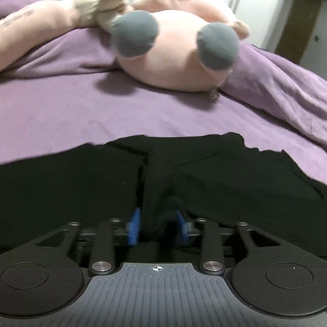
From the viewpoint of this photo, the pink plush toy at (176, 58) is 358 mm away.
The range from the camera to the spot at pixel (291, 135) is 412 mm.
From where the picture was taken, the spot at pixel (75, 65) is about 383 mm away.
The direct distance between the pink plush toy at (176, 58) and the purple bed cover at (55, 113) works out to 269 mm.
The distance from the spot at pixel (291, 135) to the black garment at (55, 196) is 526 mm.
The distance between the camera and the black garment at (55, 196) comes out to 155 mm.
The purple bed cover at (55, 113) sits 268 mm from the camera.
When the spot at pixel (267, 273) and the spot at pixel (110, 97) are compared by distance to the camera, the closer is the spot at pixel (267, 273).
